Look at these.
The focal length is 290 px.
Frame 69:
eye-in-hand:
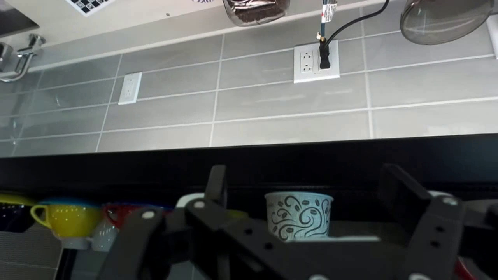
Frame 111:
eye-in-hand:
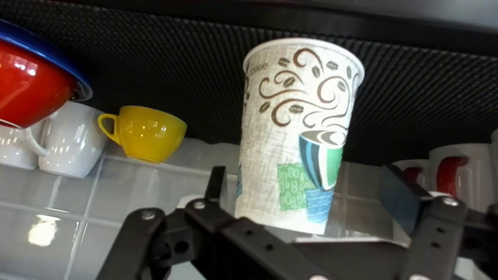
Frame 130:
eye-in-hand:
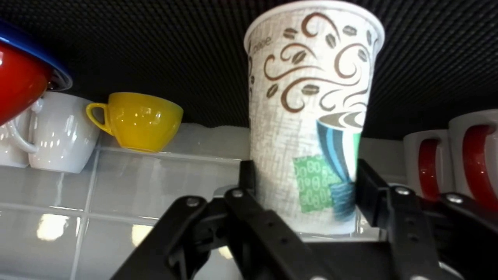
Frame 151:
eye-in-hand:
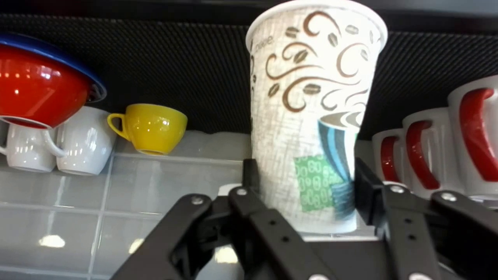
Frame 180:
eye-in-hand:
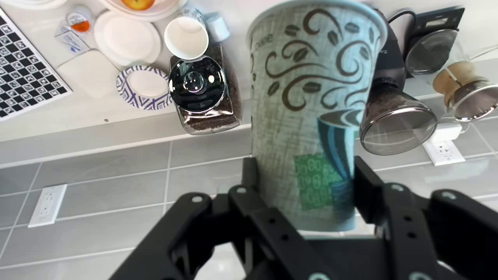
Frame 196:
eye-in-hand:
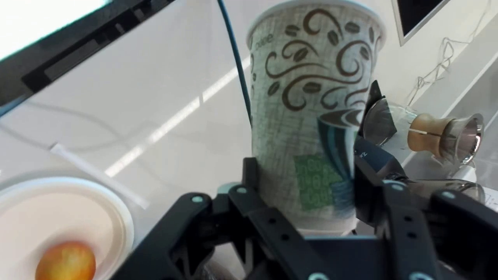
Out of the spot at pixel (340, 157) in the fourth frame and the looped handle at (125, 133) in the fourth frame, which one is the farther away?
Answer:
the looped handle at (125, 133) in the fourth frame
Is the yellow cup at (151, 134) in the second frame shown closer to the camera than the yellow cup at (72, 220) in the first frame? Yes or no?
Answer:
yes
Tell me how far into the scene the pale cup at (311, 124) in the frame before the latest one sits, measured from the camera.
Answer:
approx. 137 mm
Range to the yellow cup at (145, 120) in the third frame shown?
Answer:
approx. 354 mm
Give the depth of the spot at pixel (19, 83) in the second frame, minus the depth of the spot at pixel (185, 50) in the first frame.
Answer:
-693 mm
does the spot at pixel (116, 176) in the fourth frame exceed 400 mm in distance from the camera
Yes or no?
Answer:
yes
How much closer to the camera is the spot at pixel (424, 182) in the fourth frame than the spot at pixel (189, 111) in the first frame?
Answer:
519 mm
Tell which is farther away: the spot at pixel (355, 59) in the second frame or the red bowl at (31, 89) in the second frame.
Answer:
the red bowl at (31, 89) in the second frame
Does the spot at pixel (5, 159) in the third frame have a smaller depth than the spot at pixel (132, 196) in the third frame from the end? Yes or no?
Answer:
yes
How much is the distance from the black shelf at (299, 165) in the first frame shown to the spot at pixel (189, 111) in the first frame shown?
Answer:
approx. 576 mm
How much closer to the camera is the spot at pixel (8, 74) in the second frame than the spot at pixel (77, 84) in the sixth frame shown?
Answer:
188 mm
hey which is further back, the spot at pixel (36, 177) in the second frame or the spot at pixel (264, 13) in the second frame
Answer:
the spot at pixel (36, 177) in the second frame
